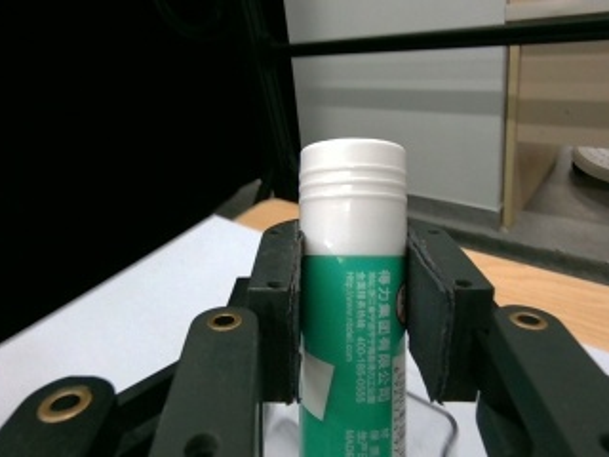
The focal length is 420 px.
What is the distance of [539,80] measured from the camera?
1.150 meters

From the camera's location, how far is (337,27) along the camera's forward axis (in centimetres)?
144.5

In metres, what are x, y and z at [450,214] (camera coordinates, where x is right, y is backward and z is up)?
(0.545, -1.535, 0.054)

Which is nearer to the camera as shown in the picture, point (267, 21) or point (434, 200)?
point (267, 21)

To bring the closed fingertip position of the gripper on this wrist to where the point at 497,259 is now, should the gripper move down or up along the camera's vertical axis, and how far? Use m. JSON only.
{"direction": "down", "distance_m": 0.025}

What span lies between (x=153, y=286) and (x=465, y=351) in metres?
0.436

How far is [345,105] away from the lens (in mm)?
1589

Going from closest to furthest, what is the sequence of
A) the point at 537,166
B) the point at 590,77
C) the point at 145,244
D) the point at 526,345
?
the point at 526,345 → the point at 590,77 → the point at 145,244 → the point at 537,166

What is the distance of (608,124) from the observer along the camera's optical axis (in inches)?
43.49

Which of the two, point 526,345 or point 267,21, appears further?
point 267,21

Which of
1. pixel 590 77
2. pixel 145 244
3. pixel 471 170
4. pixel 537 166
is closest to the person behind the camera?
pixel 590 77

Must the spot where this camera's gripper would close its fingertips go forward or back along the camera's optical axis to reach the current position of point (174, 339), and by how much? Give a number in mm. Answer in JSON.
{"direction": "forward", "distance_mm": 267}

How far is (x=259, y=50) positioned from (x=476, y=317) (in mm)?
1380

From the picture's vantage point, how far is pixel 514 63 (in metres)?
1.156

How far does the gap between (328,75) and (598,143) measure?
0.922m

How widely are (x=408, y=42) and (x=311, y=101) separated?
0.728 metres

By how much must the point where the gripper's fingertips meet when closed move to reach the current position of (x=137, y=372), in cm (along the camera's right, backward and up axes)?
(-15.3, -24.2, -11.6)

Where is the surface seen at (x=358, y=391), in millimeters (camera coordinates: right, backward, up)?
(11, -80, -32)

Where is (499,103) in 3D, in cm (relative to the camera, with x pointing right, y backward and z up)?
(58.6, -122.2, 37.5)

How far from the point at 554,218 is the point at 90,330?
1.503m

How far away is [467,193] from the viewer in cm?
145.1

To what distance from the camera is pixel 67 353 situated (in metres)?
0.393

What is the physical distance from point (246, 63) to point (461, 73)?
0.671m

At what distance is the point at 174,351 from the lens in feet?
1.201

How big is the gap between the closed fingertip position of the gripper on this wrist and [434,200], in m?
1.524

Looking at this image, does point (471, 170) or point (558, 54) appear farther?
point (471, 170)

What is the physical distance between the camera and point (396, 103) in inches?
56.82
